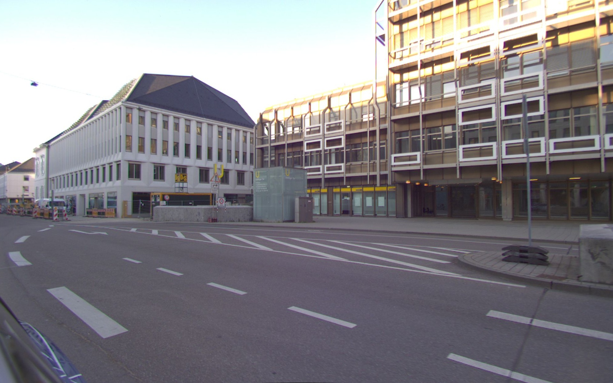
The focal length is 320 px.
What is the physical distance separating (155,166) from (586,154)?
40.8 metres

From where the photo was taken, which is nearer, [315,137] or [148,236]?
[148,236]

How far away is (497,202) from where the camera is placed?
90.7 ft

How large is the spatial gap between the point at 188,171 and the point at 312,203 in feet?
81.3

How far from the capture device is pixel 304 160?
42.0 meters

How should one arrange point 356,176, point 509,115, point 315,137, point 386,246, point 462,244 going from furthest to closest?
point 315,137, point 356,176, point 509,115, point 462,244, point 386,246

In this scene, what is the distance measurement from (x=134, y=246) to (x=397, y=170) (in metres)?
19.8

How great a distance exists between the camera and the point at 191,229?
17426 millimetres

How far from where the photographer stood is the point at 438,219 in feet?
90.7

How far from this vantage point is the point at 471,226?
2112cm

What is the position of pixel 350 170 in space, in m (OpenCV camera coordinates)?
(4.84, -1.91, 31.57)

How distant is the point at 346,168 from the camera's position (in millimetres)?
31763

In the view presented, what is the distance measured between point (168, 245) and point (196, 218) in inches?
534

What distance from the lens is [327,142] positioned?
109ft

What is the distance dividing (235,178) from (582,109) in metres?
40.0

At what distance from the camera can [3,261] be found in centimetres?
807

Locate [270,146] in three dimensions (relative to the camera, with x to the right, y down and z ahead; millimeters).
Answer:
(-3653, -4898, 36928)

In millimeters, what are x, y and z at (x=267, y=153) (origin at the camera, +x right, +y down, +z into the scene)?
(-4375, -4540, 40808)

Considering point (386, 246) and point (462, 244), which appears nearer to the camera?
point (386, 246)

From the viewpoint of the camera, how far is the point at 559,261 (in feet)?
22.1

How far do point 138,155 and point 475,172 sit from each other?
35.7 m

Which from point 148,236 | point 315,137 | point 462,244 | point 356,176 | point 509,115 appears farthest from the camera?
point 315,137
